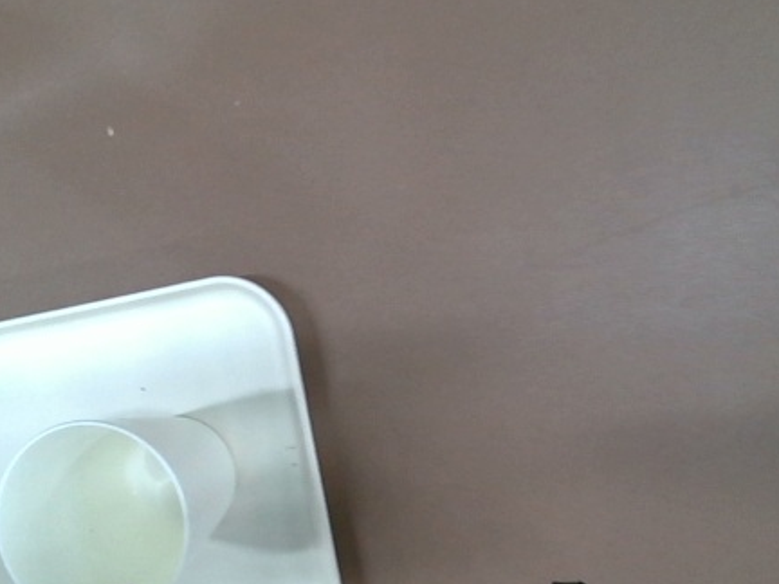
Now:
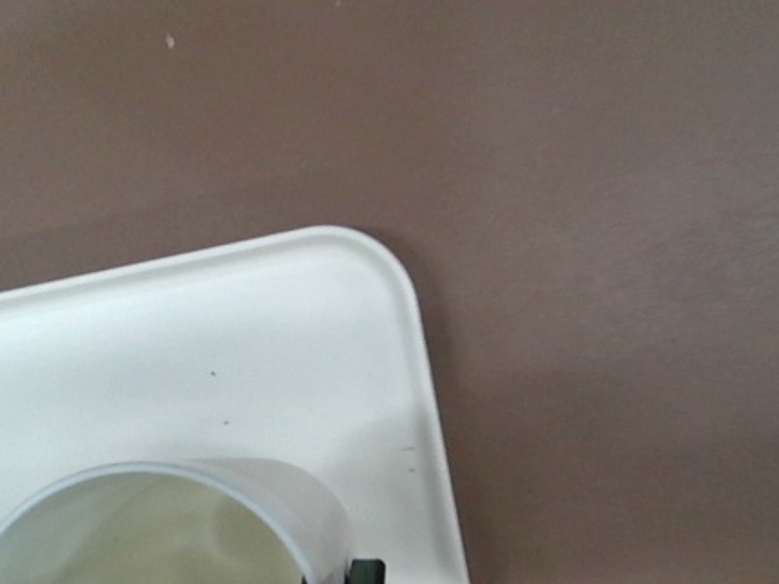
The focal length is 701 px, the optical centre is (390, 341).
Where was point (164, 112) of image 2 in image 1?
[106, 186]
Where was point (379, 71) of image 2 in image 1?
[267, 156]
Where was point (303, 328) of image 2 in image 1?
[210, 354]
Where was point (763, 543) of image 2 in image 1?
[563, 521]
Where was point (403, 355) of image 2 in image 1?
[284, 375]
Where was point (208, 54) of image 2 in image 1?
[138, 142]
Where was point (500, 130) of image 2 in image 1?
[358, 201]
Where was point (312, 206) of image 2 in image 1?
[217, 259]
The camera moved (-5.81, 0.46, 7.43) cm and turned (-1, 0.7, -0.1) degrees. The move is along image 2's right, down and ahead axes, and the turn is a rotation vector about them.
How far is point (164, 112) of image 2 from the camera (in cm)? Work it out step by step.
In image 1: (106, 186)
Lens distortion: small
Without the rotation = (106, 186) rotated by (1, -0.7, 0.1) degrees = (95, 172)
Shift in x = 95 - 164 = -69 px
Pixels from centre = 95 - 390 = -295 px
Depth = (focal length × move right - pixels from centre × move ahead) / shift = (701 × (-5.81) - (-295) × 7.43) / (-69) = (-4072.81 - (-2191.85)) / (-69) = -1880.96 / (-69) = 27.3 cm
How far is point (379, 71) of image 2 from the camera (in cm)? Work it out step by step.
In image 1: (267, 156)
Lens distortion: small
Without the rotation = (267, 156) rotated by (1, -0.7, 0.1) degrees = (258, 142)
Shift in x = 258 - 379 = -121 px
Pixels from centre = 258 - 390 = -132 px
Depth = (focal length × move right - pixels from centre × move ahead) / shift = (701 × (-5.81) - (-132) × 7.43) / (-121) = (-4072.81 - (-980.76)) / (-121) = -3092.05 / (-121) = 25.6 cm
